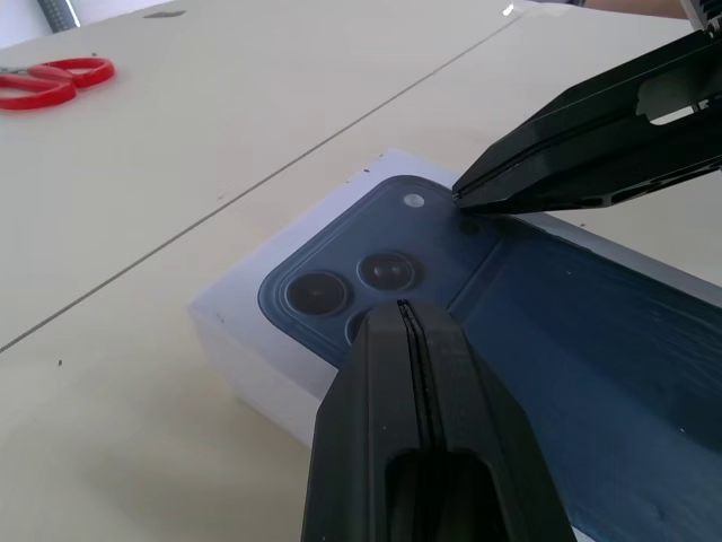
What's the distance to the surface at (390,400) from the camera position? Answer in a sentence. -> The distance from the camera to the surface at (390,400) is 6.3 centimeters.
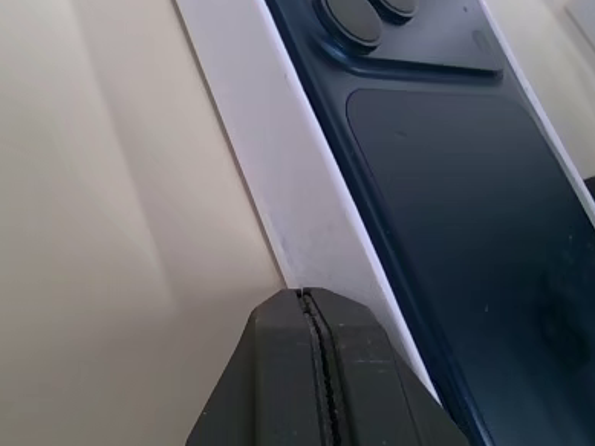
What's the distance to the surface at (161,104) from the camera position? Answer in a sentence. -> The distance from the camera to the surface at (161,104) is 11.6 centimeters.
